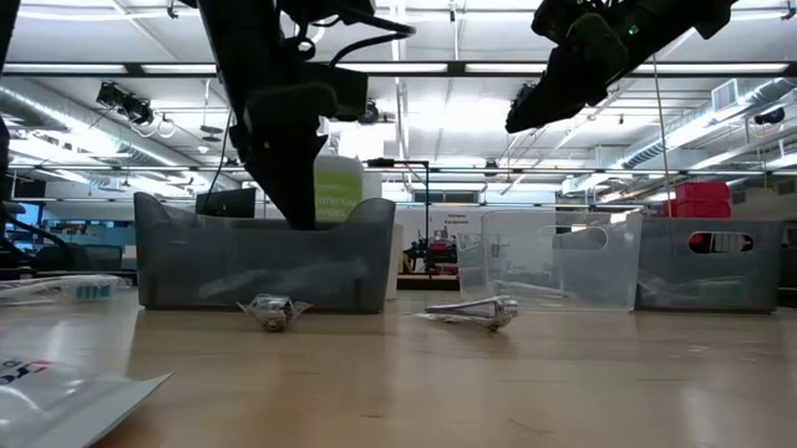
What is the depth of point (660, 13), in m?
0.374
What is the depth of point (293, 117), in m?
0.245
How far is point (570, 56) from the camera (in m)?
0.373
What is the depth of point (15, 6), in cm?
39.4
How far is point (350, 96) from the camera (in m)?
0.330
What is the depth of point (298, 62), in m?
0.311
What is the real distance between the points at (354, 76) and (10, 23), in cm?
35.3
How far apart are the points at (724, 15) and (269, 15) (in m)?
0.402
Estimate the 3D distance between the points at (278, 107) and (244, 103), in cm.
1.9
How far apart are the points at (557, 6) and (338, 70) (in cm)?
22.7
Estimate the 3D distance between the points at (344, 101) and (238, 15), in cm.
9.5
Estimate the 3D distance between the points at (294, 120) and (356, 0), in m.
0.120
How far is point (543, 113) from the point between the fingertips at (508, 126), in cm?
4.2
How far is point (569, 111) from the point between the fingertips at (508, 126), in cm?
7.0
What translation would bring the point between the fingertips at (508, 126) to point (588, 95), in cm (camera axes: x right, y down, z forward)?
5.6, -1.3, -6.3
